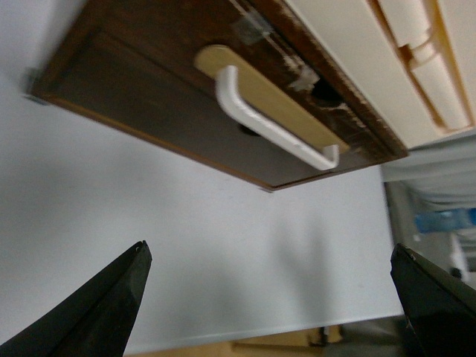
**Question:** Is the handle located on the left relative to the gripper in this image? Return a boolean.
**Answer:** True

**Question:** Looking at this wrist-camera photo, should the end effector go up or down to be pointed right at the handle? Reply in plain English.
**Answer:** Up, in the image.

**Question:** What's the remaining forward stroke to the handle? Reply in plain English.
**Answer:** 0.127 m ahead.

